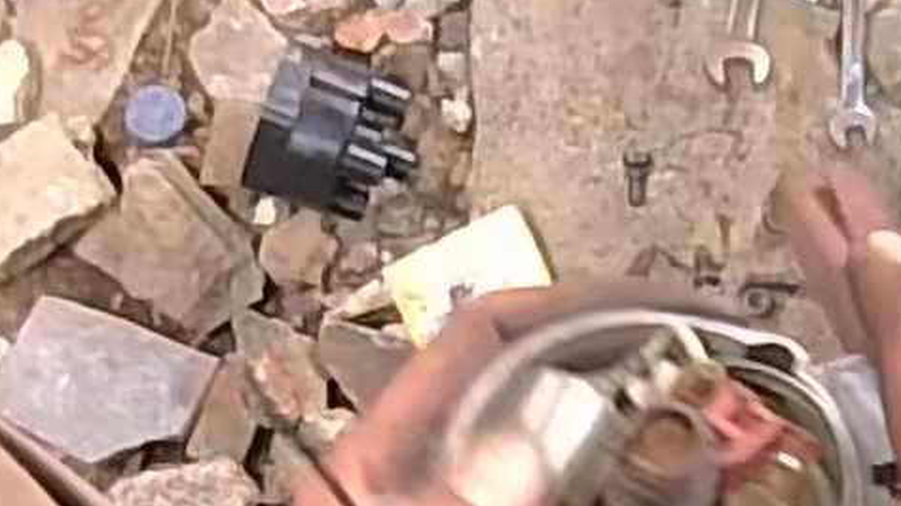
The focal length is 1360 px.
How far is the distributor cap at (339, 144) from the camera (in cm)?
65.9
